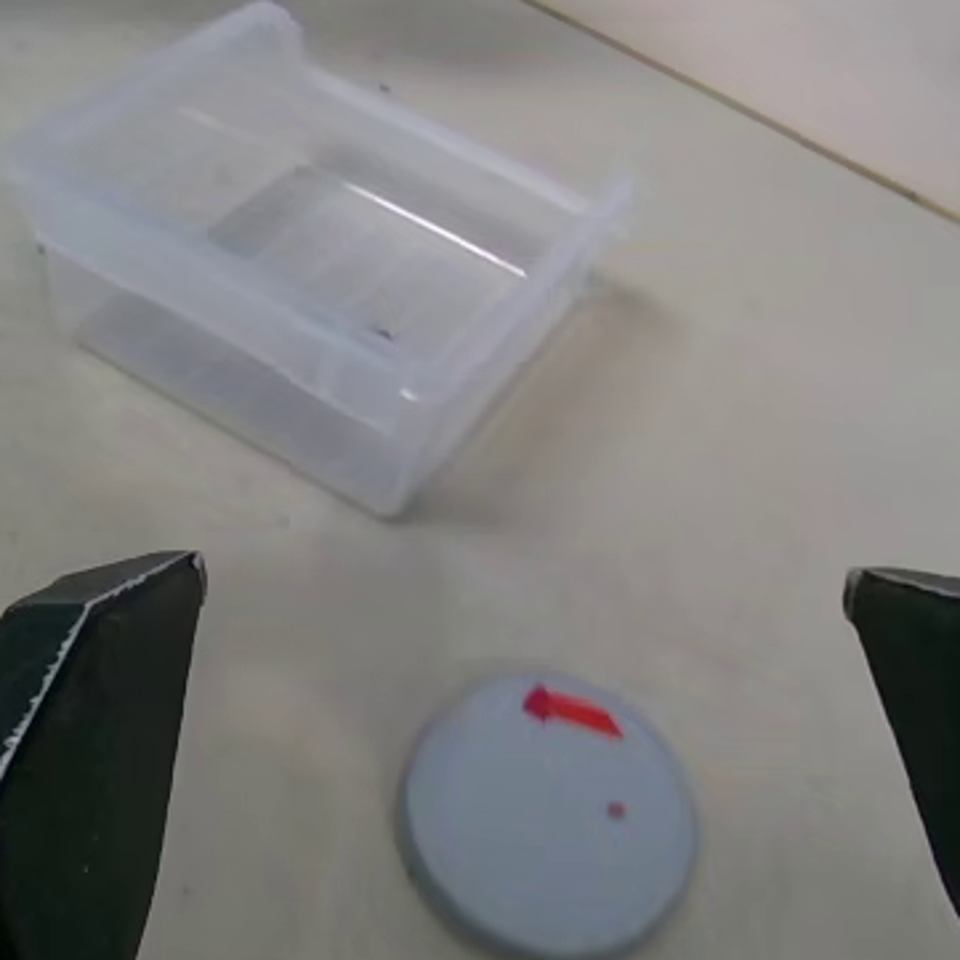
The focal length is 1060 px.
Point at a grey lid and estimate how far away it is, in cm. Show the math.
Pixel: (546, 801)
Opposite edges: (443, 716), (652, 925)
Apparent size = sqrt((652 - 443)^2 + (925 - 716)^2) = 296 px
Actual size ≈ 4.5 cm
Depth = focal length * actual size / apparent size = 1060 * 4.5 / 296 = 16.1 cm
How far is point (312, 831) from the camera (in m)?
0.159
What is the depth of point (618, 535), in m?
0.210
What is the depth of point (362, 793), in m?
0.164
